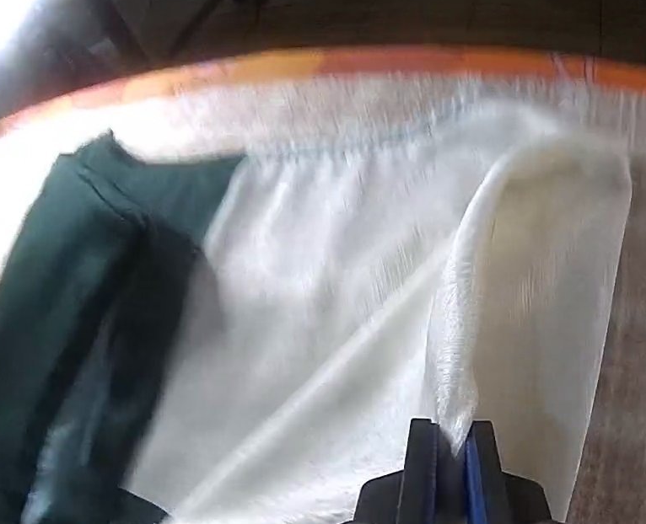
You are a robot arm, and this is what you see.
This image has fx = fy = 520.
Depth of the spot at pixel [297, 96] from the viewer (inches)? Reply in plain English.
The spot at pixel [297, 96] sits 10.1 in from the camera.
How far back from the lens is the spot at pixel [621, 340] (inches)? Reply in plain English.
Looking through the camera, the spot at pixel [621, 340] is about 5.9 in away.
Does the camera see the spot at pixel [314, 463] at a greater distance than the spot at pixel [47, 431]?
No
So how far away from us is the spot at pixel [604, 88] in this picture (inches)? Reply in plain English.
In this image, the depth of the spot at pixel [604, 88] is roughly 8.0 in.
Estimate depth: the spot at pixel [106, 270]. [inches] Reply in plain English.
The spot at pixel [106, 270] has a depth from the camera of 8.2 in.
depth from camera for the spot at pixel [358, 206]
[inches] Reply in plain English.
The distance from the camera to the spot at pixel [358, 206] comes out to 7.9 in.
What is the direct line distance between the spot at pixel [604, 88] and the spot at pixel [47, 431] (inches)? Reply in plain English.
Going straight from the spot at pixel [604, 88] to the spot at pixel [47, 431] covers 11.4 in.
The spot at pixel [358, 206] from the spot at pixel [621, 340], distance (inches)? Reply in plain English.
distance from the spot at pixel [358, 206] to the spot at pixel [621, 340] is roughly 4.3 in
